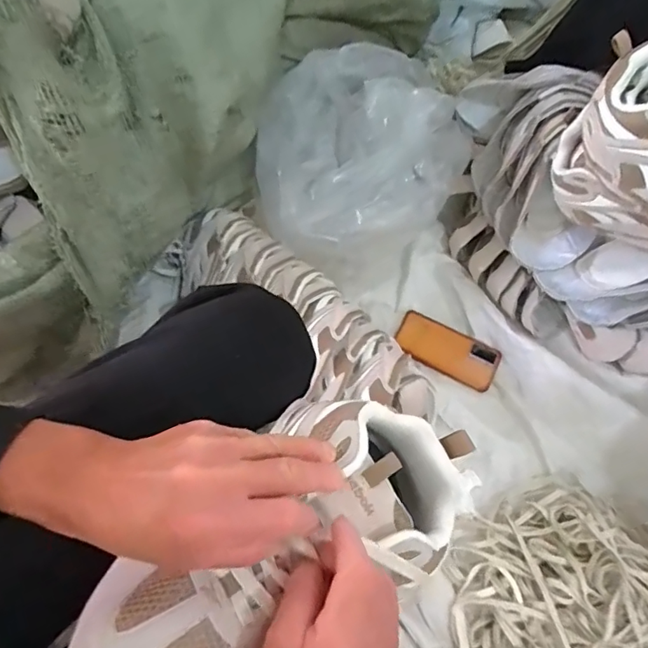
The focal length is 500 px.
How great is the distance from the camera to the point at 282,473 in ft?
0.83

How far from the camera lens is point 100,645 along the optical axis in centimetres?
25.8

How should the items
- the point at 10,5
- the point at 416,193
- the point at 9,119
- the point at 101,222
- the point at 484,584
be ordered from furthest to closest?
the point at 416,193
the point at 484,584
the point at 101,222
the point at 9,119
the point at 10,5

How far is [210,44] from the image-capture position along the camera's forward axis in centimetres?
53.8

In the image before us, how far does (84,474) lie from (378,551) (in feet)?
0.53

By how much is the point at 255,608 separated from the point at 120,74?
482 millimetres

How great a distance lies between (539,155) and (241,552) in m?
0.69

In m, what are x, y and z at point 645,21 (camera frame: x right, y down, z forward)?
(0.431, -0.405, 0.674)

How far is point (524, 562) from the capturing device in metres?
0.63

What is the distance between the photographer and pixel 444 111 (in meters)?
0.72

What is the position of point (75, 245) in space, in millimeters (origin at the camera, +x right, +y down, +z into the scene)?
(-257, -81, 526)

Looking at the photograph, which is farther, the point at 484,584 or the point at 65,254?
the point at 484,584

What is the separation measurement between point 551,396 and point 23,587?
26.88 inches

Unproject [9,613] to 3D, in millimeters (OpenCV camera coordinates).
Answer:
(-190, 175, 306)

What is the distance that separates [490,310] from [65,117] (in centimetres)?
66.0

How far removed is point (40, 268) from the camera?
532 millimetres

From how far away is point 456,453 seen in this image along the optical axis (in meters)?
0.34

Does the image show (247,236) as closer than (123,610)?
No

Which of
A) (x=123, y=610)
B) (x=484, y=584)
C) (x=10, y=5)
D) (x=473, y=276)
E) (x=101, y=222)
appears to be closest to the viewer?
(x=123, y=610)

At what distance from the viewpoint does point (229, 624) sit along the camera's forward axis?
0.27 m

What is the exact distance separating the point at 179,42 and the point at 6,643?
52.7 centimetres

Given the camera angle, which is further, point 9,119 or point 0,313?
point 0,313

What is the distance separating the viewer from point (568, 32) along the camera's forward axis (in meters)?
0.78
